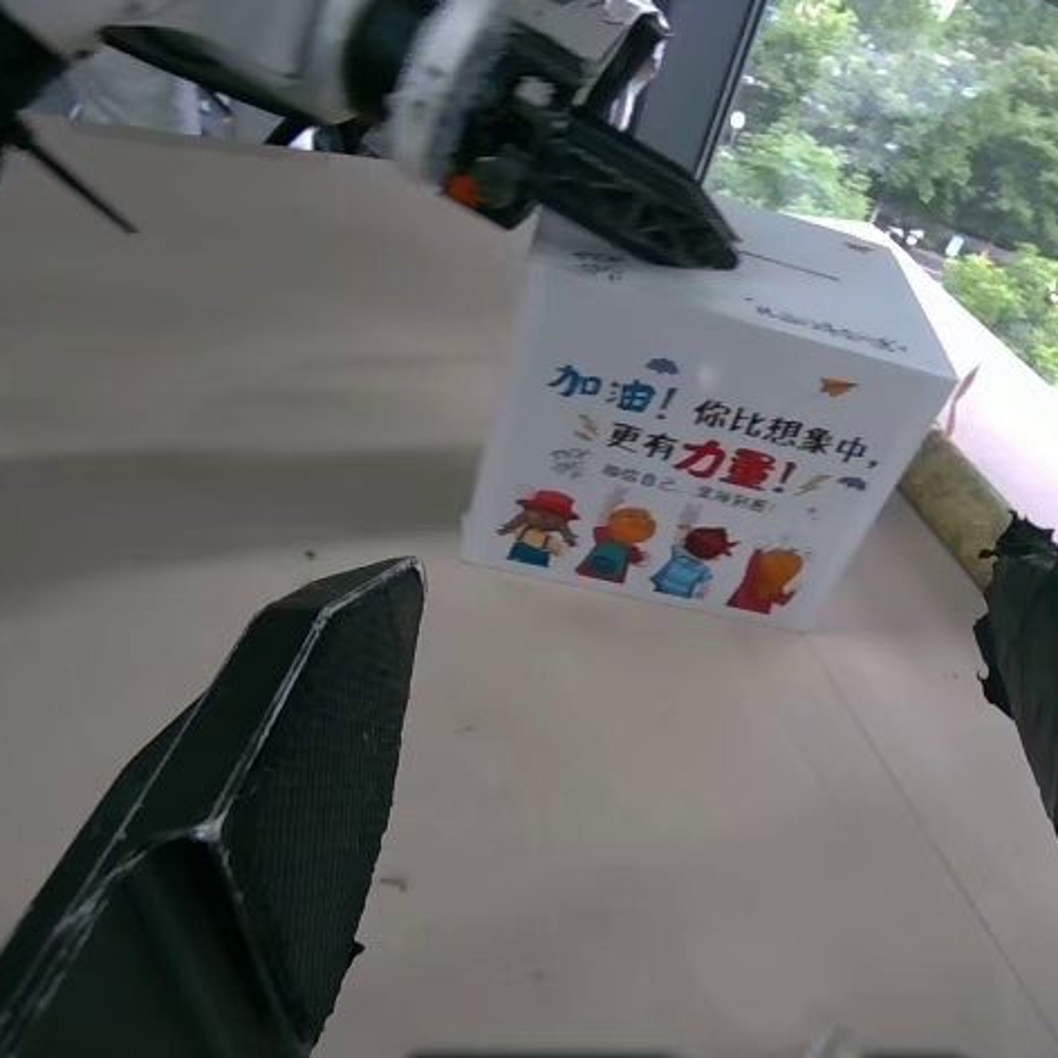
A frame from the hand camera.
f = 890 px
For a two-finger grasp, how wide is the box at x=709, y=431?
6.2 in
